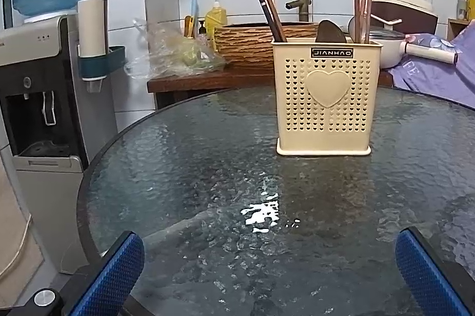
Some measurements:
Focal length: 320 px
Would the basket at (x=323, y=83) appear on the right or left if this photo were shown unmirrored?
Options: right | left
right
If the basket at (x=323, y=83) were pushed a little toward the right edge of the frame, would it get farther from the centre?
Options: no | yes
yes
